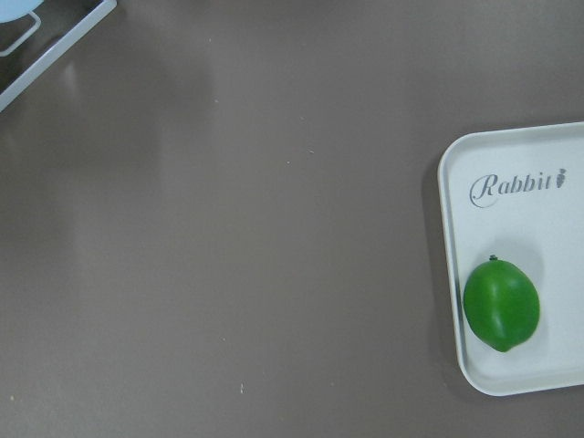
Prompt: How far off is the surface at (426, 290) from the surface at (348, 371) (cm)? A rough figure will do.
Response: ~10 cm

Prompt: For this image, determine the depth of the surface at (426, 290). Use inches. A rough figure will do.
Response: ~14 in

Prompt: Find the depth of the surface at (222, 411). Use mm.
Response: ~353 mm

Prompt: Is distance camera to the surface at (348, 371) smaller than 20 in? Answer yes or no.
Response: yes

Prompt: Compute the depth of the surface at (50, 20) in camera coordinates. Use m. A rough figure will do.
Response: ~0.35 m

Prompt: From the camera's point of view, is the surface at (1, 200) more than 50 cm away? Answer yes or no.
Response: no

